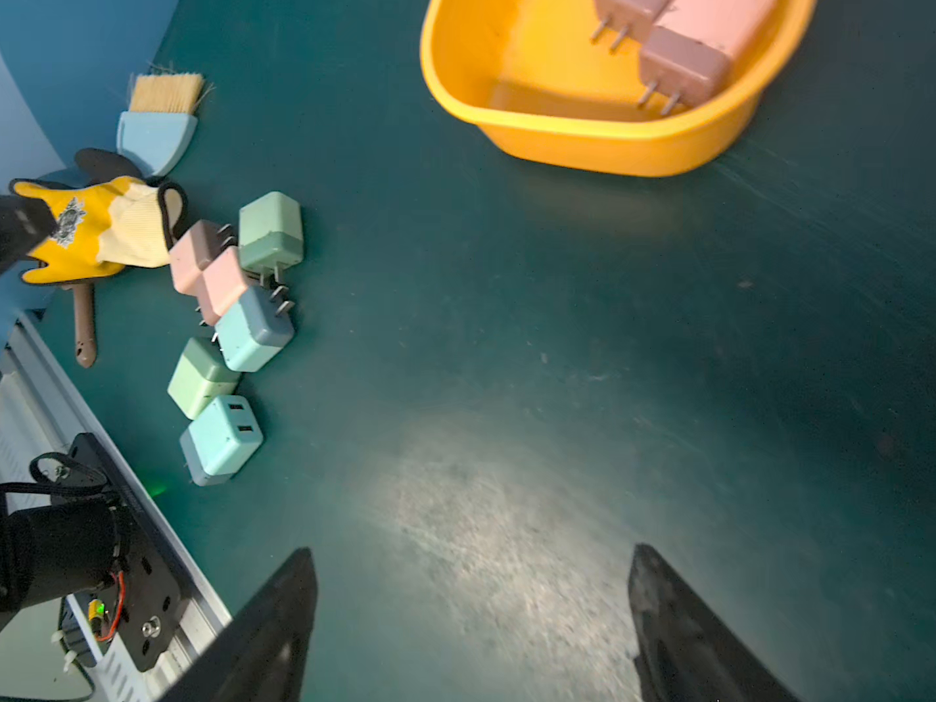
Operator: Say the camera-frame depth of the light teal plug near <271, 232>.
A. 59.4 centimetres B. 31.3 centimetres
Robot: B.
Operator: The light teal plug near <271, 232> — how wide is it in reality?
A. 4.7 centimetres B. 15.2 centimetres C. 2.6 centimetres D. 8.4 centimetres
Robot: A.
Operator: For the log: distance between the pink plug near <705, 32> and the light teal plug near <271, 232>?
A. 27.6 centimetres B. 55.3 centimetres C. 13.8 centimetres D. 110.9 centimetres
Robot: A.
